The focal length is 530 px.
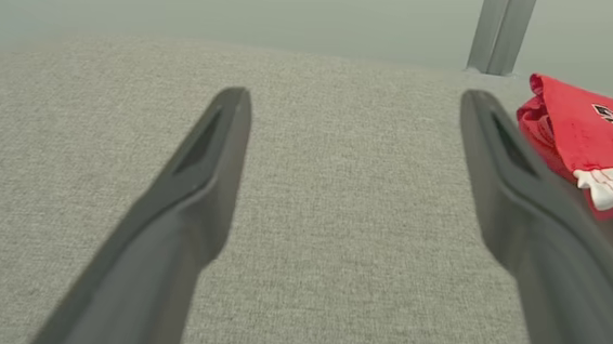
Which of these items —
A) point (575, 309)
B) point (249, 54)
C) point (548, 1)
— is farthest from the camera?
point (548, 1)

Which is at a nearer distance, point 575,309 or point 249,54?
point 575,309

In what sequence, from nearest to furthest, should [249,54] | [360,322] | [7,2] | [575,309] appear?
[575,309]
[360,322]
[249,54]
[7,2]

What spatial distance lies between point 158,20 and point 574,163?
2.153ft

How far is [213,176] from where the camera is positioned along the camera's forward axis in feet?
0.28

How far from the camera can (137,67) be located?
423 millimetres

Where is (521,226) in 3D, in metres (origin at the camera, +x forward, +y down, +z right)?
(0.077, 0.008, 0.031)

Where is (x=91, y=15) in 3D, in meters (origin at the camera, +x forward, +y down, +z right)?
(0.789, -0.237, -0.326)

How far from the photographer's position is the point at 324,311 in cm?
25.5

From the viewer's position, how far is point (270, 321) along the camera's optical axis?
24.9cm

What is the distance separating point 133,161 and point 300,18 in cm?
50.1

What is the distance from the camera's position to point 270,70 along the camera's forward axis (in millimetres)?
439

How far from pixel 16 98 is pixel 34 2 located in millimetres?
498

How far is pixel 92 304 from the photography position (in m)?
0.07

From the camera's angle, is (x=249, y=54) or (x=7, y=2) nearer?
(x=249, y=54)

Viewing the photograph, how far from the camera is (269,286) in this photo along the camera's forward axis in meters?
0.26

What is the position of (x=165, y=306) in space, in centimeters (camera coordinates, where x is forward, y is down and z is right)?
(7.4, 1.7, -1.8)

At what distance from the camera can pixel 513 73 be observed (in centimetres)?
78.7

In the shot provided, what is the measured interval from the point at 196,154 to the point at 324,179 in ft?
0.77

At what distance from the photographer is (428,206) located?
0.31 meters

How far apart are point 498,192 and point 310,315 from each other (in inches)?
7.26

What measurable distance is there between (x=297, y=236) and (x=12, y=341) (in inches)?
5.17

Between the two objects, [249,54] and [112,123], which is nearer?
[112,123]
